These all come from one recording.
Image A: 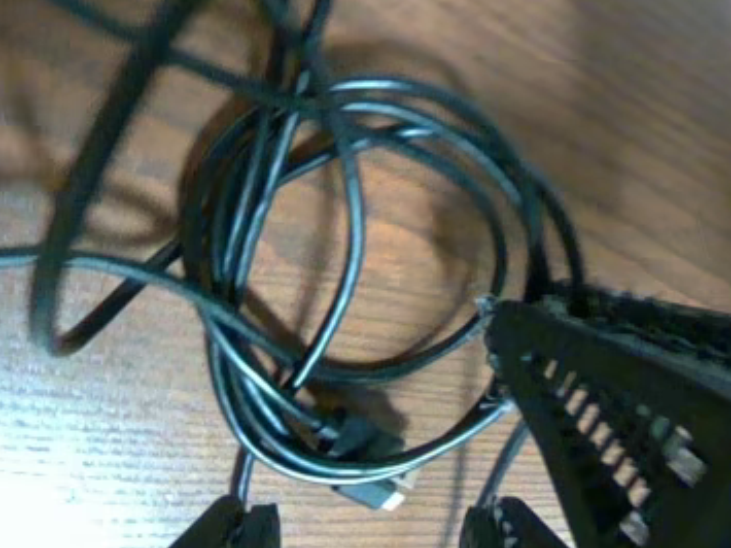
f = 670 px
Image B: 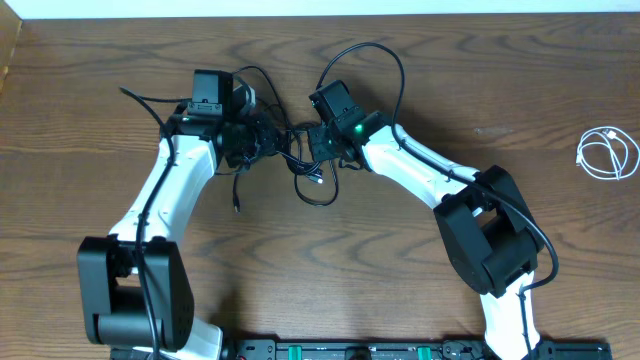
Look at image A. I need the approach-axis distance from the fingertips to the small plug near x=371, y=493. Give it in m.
Approximately 0.098m.
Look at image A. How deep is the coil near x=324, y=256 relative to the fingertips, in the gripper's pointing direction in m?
Around 0.117m to go.
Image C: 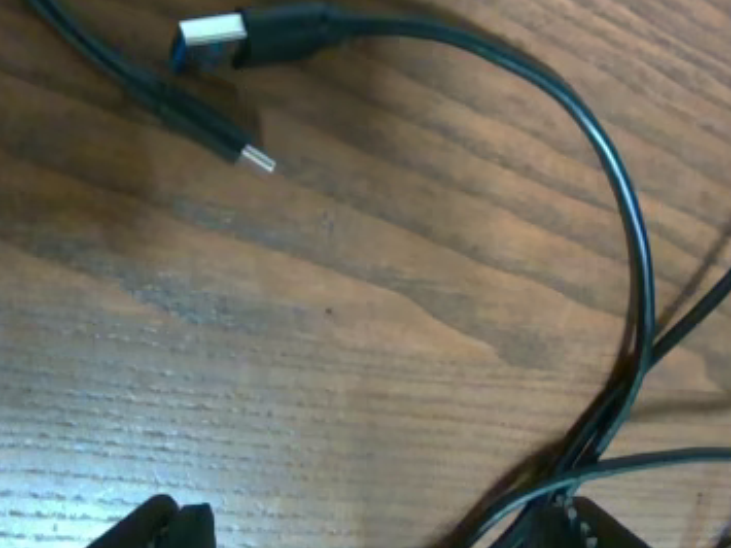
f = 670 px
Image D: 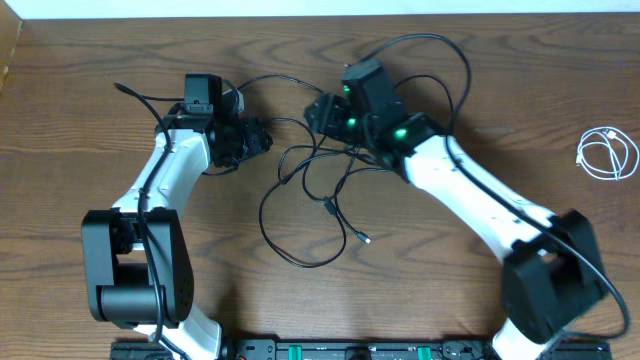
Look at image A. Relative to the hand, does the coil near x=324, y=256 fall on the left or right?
Left!
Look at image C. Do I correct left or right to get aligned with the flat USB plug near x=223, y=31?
Easy: left.
